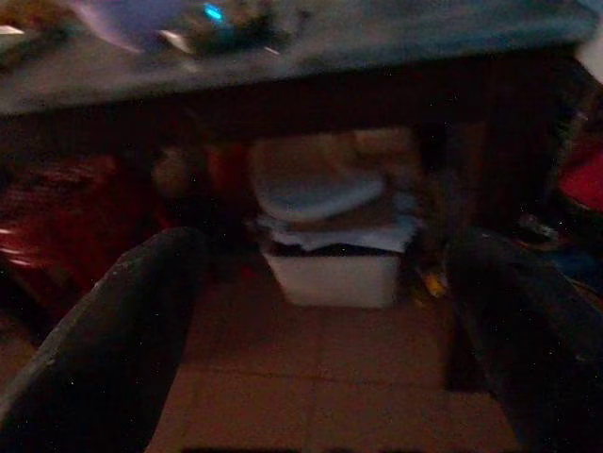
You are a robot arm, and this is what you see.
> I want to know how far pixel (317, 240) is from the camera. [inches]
33.8 inches
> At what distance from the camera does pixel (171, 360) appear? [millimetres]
78 millimetres
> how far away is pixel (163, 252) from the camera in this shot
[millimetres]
81 millimetres
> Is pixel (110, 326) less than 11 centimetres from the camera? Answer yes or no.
yes
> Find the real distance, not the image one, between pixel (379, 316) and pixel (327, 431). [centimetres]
28.3 centimetres
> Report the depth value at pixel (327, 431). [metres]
0.767 metres
